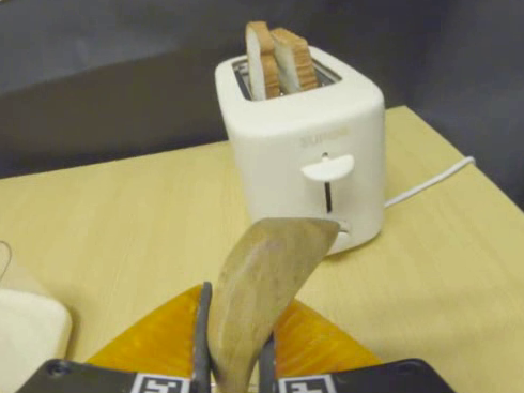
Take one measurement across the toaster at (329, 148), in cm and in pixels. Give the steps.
Real size ≈ 11.6 cm
Opposite edges: (235, 161), (385, 141)
Size in pixels = √((385 − 235)² + (161 − 141)²) = 151 px
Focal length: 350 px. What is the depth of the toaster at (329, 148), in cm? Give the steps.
Depth = focal length × real size ÷ size in pixels = 350 × 11.6 ÷ 151 = 26.9 cm
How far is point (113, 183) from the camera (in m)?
0.489
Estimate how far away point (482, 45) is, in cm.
37.4
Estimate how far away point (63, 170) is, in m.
0.567
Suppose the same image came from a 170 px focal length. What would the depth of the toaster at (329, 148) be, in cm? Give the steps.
Depth = focal length × real size ÷ size in pixels = 170 × 11.6 ÷ 151 = 13.1 cm
